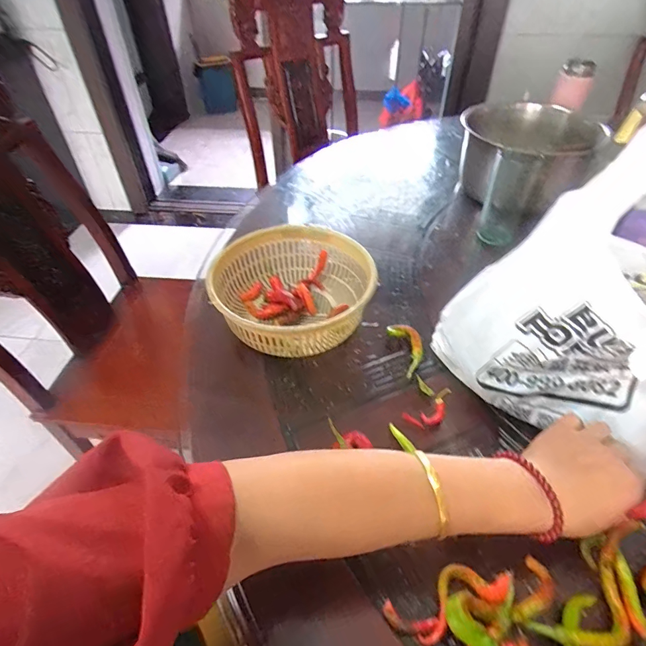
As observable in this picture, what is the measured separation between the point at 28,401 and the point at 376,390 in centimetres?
72.6

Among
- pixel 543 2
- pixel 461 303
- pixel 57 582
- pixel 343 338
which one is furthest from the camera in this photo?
pixel 543 2

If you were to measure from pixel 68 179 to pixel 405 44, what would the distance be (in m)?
1.789

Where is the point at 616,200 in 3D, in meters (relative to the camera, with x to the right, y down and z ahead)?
(0.224, -0.093, 0.318)

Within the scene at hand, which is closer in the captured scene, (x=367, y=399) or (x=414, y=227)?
(x=367, y=399)

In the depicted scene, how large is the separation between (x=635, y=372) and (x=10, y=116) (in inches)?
44.20

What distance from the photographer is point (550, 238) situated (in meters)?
0.356

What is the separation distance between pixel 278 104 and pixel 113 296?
2.787ft

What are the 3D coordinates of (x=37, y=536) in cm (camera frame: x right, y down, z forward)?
(-13.0, 9.7, 19.0)

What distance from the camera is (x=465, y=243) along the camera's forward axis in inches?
26.56

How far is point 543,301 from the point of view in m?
0.357

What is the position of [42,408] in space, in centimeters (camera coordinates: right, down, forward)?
(-56.1, 17.0, 83.3)

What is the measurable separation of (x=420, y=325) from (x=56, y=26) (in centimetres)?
186.2

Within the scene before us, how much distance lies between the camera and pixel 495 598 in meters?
0.305

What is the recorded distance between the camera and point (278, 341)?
458 millimetres

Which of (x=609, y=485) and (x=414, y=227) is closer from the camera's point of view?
(x=609, y=485)

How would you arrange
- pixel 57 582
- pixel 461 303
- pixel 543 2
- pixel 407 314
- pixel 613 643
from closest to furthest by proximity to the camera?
1. pixel 57 582
2. pixel 613 643
3. pixel 461 303
4. pixel 407 314
5. pixel 543 2

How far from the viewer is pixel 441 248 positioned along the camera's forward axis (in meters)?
0.656

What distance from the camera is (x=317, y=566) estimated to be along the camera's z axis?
39.3 cm

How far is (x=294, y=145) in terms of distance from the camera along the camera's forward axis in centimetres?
171.1

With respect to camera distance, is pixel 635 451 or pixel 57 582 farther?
pixel 635 451

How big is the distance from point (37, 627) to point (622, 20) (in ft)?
7.477

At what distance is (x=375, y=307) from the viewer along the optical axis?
1.822 feet
